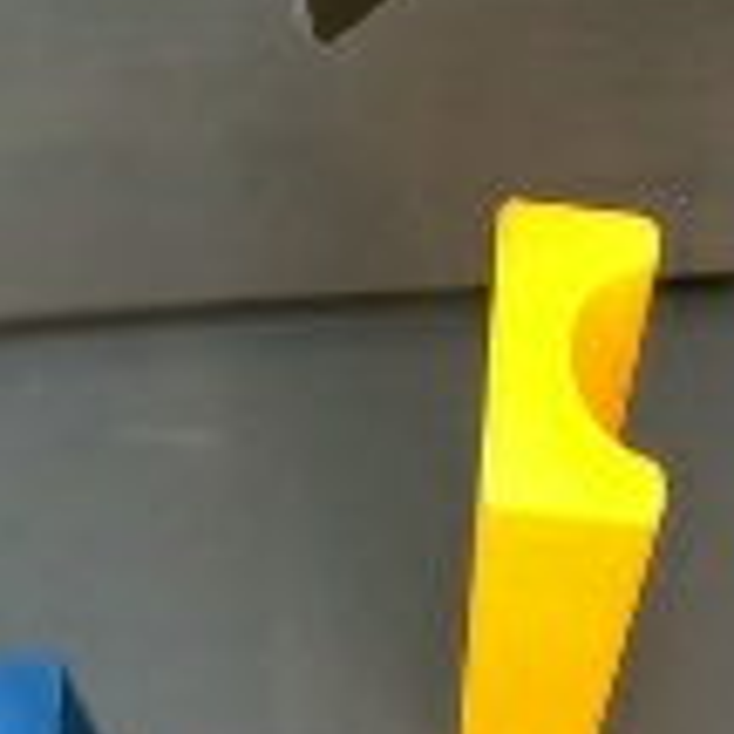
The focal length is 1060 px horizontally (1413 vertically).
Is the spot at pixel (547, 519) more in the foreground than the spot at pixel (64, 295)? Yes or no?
Yes
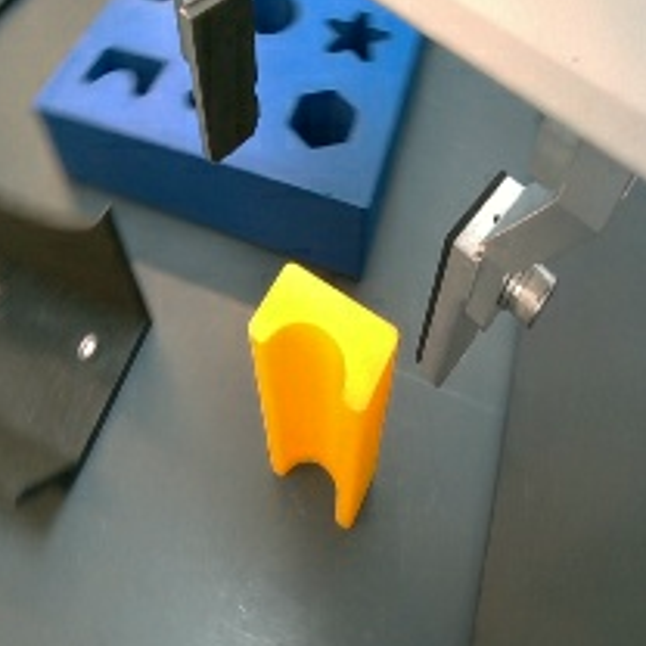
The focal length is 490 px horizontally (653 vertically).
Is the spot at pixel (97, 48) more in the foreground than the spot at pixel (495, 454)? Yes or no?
No
